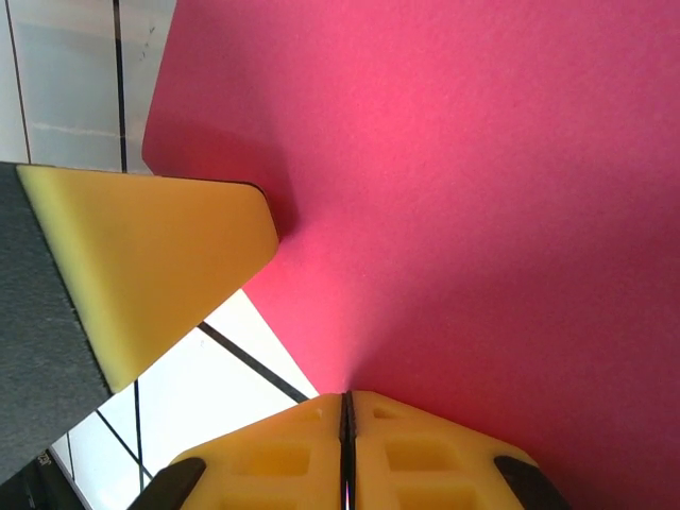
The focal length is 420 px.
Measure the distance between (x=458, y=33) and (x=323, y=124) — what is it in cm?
3.0

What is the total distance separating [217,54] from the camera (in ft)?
0.317

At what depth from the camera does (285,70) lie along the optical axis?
85 millimetres

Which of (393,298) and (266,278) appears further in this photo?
(266,278)

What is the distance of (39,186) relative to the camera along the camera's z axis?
0.057m

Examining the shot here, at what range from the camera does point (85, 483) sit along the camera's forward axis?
0.272 meters

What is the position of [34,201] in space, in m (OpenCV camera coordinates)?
(-0.042, -0.008, 0.057)

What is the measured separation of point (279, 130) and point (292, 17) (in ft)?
0.071

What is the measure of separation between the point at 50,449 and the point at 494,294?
1.230 feet

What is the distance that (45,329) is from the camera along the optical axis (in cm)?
5.9

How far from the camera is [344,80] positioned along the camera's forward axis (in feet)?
0.252

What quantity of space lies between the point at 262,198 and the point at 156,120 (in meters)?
0.056

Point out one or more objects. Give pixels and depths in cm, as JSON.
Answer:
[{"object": "sheet", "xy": [446, 191], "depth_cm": 6.9}]

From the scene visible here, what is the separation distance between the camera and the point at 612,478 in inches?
2.45

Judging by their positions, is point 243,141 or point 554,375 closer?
point 554,375

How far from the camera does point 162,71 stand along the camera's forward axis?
11.1cm

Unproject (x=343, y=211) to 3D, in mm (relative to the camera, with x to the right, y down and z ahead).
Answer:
(1, -9, 84)

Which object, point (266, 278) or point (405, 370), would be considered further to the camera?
point (266, 278)
